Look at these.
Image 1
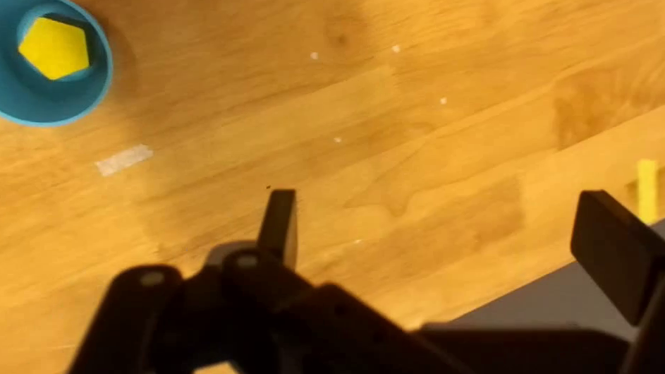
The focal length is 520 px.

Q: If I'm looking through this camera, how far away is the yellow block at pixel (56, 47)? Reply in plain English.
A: The range from the camera to the yellow block at pixel (56, 47) is 35.8 cm.
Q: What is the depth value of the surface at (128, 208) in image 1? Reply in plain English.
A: The surface at (128, 208) in image 1 sits 42.2 cm from the camera.
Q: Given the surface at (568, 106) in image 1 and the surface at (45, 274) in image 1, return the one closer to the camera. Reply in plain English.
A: Looking at the surface at (568, 106) in image 1 and the surface at (45, 274) in image 1, what sits nearer the lens is the surface at (45, 274) in image 1.
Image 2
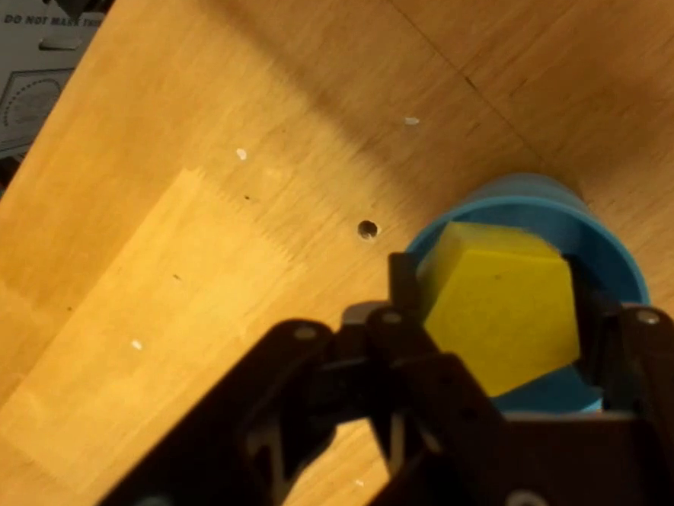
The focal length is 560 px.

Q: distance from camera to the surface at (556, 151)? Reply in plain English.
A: Relative to the camera, the surface at (556, 151) sits at a depth of 21.9 cm.
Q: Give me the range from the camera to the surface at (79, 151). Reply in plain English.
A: From the lens, the surface at (79, 151) is about 29.9 cm away.
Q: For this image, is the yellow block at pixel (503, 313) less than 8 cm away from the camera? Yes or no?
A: no
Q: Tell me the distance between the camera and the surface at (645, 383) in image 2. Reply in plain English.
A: The estimated depth of the surface at (645, 383) in image 2 from the camera is 9.3 cm.
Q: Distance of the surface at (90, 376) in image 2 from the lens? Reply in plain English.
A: The depth at the surface at (90, 376) in image 2 is 36.3 cm.
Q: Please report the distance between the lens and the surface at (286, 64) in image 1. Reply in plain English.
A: Relative to the camera, the surface at (286, 64) in image 1 sits at a depth of 41.4 cm.
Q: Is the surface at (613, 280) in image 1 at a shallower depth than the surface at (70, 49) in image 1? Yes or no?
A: yes
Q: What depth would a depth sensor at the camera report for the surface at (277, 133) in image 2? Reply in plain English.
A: In camera coordinates, the surface at (277, 133) in image 2 has a depth of 25.7 cm.
